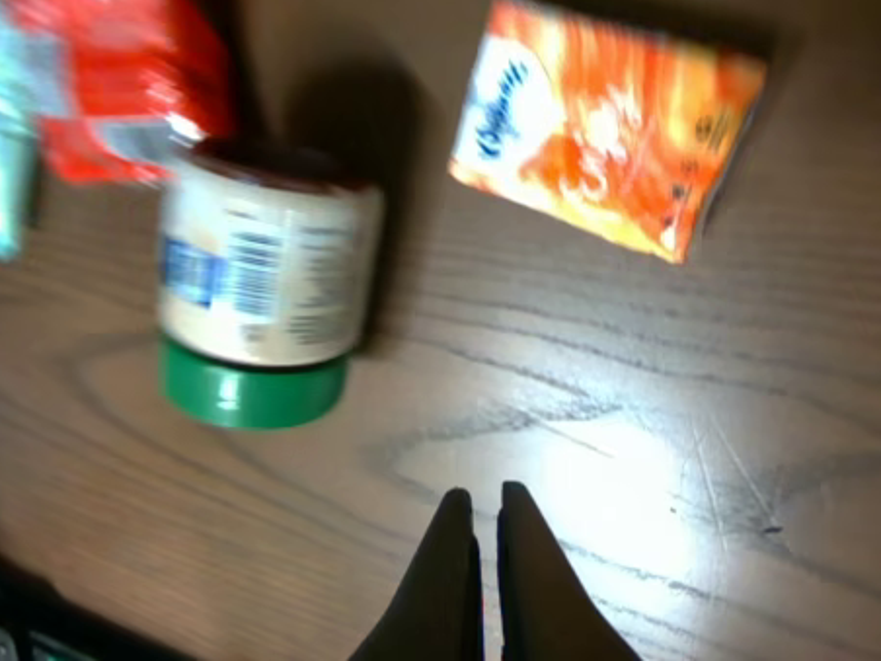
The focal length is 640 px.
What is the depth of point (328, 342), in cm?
20.6
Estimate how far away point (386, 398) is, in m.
0.255
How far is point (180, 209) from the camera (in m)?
0.185
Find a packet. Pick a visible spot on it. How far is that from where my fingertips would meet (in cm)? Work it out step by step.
Where the fingertips would meet: at (470, 539), depth ≈ 9.5 cm
Packet: at (605, 116), depth ≈ 16.5 cm
Forward = object depth - fingertip depth = 16.5 - 9.5 = 7.0 cm
Right of the fingertips ≈ 3.5 cm
Down from the fingertips ≈ -8.5 cm
Straight-line distance = √(forward² + right² + down²) = √(7.0² + 3.5² + (-8.5)²) = 11.6 cm
